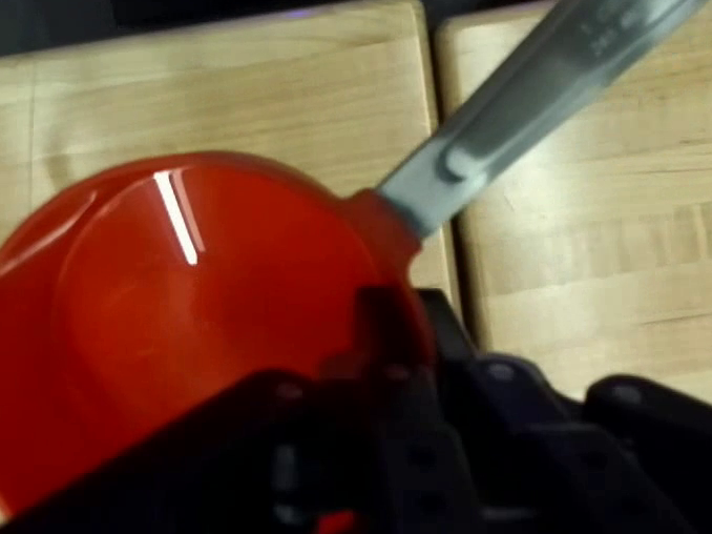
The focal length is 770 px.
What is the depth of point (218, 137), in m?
0.34
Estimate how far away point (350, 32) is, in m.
0.34
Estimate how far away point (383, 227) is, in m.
0.16
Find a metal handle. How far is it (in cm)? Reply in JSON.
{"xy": [630, 1], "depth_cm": 13.4}
